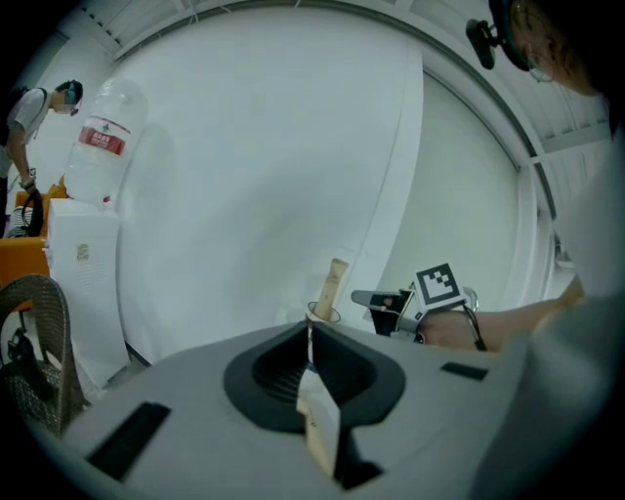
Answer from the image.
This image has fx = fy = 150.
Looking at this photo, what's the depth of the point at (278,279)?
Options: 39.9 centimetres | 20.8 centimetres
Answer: 39.9 centimetres
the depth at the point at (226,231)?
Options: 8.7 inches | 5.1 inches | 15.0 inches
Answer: 15.0 inches
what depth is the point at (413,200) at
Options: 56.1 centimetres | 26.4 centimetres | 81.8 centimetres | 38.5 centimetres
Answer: 56.1 centimetres
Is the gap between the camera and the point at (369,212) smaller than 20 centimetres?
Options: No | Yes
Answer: No
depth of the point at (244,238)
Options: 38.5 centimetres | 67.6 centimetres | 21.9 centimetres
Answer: 38.5 centimetres
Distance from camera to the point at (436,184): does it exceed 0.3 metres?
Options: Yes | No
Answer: Yes
